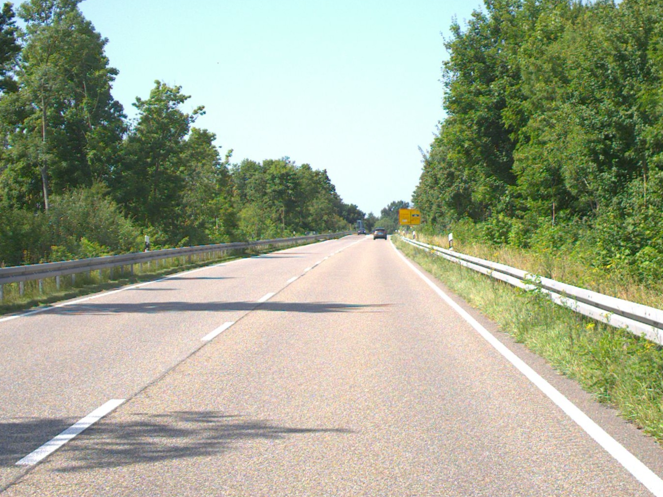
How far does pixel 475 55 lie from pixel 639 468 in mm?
67381

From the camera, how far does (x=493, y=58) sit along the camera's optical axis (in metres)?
74.8

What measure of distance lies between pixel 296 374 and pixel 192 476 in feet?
23.2

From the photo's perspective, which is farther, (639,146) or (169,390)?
(639,146)

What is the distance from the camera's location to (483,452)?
11263mm

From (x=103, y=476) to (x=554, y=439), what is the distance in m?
3.42

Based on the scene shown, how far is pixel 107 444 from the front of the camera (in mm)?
11763

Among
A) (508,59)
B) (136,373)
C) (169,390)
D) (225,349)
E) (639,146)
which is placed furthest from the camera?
(508,59)

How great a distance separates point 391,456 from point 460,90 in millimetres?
64860

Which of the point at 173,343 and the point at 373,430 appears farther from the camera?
the point at 173,343

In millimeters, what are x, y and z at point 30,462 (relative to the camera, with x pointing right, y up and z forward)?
(-1921, -1360, 10854)

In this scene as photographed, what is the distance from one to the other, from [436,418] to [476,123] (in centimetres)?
6156

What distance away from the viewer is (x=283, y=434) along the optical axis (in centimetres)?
1227

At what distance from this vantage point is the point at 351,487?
384 inches

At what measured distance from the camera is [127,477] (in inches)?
401

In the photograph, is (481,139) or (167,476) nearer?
(167,476)

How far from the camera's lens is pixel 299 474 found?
1026 centimetres

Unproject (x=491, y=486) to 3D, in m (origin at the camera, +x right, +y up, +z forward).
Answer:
(0.94, -1.38, 9.84)

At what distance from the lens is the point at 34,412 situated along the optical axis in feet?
45.4

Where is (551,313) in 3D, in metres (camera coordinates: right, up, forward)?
(2.90, -0.86, 22.24)

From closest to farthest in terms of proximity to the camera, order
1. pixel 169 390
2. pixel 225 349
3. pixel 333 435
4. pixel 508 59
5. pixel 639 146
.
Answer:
pixel 333 435, pixel 169 390, pixel 225 349, pixel 639 146, pixel 508 59

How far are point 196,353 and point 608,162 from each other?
2706 centimetres

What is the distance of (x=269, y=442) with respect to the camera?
1191 cm
